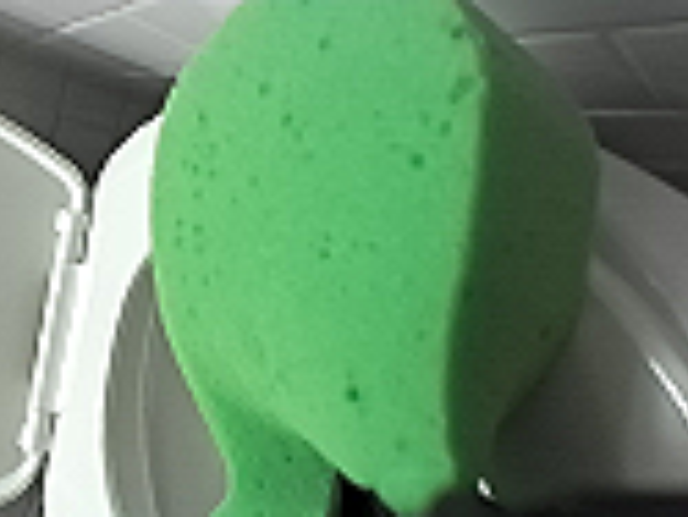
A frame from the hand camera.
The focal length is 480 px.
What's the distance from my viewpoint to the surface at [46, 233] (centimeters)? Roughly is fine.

36 centimeters

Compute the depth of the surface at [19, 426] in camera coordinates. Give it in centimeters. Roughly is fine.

37 centimeters

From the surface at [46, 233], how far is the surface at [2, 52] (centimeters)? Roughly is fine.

31 centimeters

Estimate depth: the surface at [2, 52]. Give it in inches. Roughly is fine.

21 inches

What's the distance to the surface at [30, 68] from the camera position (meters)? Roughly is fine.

0.54 meters

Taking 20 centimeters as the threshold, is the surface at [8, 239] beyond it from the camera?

yes

